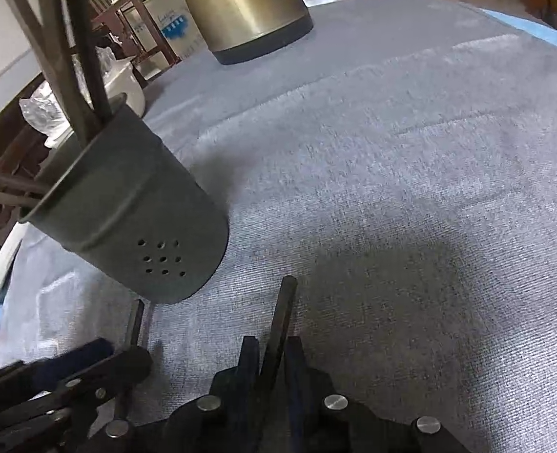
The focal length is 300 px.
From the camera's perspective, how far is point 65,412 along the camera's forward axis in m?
0.07

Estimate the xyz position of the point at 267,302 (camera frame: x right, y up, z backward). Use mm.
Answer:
(-5, -37, -144)

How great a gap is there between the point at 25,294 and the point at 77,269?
143 mm

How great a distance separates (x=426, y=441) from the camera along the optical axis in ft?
0.18

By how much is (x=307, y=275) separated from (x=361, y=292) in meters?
0.03

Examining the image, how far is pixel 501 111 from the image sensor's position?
15.4cm

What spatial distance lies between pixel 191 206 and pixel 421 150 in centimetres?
13.5

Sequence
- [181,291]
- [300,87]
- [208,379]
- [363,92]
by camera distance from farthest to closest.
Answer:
[300,87]
[363,92]
[181,291]
[208,379]

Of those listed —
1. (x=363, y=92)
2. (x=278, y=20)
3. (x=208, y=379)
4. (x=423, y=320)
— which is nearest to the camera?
(x=423, y=320)

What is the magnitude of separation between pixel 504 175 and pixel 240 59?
350 millimetres

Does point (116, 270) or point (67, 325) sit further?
point (67, 325)

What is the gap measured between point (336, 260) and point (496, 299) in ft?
0.26

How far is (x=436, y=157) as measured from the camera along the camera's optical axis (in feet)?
0.51

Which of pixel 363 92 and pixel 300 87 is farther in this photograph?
pixel 300 87

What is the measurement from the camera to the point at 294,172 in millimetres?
191

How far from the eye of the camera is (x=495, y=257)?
0.11m

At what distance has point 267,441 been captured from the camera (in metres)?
0.10

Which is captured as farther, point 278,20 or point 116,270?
point 278,20

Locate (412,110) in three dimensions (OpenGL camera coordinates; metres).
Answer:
(0.093, 0.084, -0.185)

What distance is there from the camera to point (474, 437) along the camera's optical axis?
0.241 feet

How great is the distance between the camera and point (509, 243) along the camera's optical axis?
0.363 ft

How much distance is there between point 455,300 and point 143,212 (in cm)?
14.1

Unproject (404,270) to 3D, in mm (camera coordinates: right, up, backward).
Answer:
(57, -19, -126)
